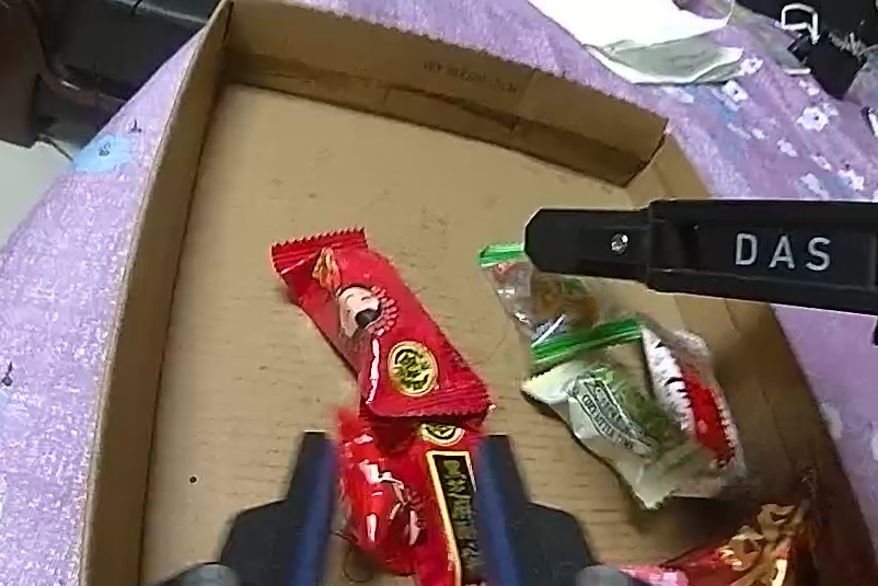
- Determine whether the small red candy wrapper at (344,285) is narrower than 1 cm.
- no
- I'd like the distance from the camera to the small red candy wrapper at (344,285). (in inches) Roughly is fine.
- about 7 in
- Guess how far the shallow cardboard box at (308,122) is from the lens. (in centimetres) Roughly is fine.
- about 25 cm
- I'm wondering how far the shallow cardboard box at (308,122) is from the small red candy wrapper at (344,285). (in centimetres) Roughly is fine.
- about 10 cm
